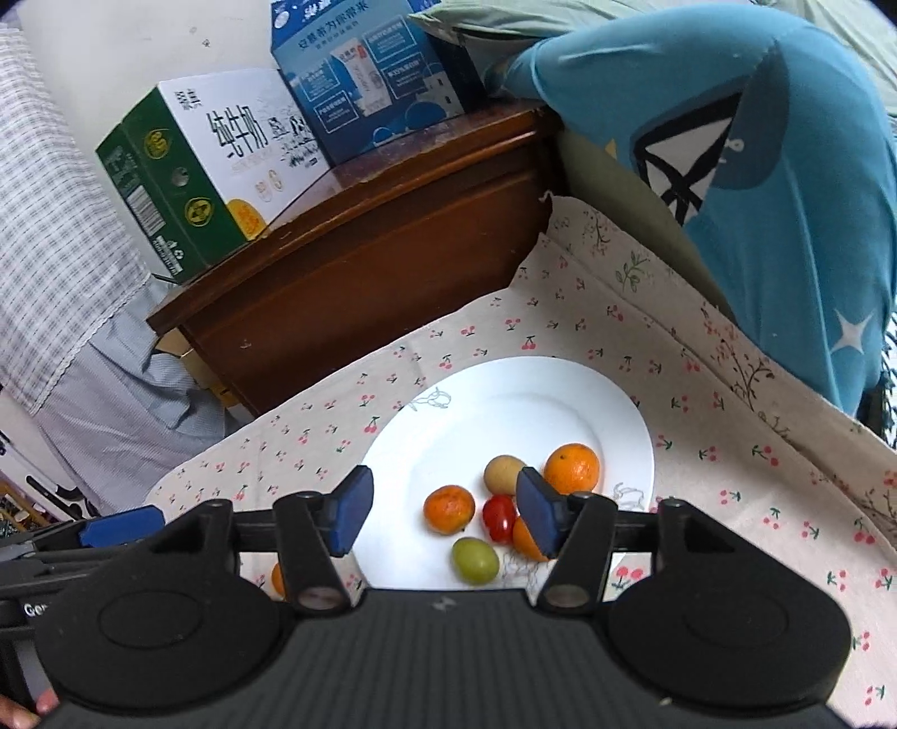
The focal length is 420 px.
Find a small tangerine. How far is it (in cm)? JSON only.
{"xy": [449, 509], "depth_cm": 23.6}
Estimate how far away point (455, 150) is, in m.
0.328
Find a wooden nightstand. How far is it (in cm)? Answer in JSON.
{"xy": [393, 247], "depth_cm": 39.7}
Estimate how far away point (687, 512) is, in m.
0.079
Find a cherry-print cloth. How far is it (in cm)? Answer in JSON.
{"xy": [701, 477], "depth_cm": 20.5}
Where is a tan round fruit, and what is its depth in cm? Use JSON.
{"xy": [503, 474], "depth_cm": 24.0}
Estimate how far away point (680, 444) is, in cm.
22.7
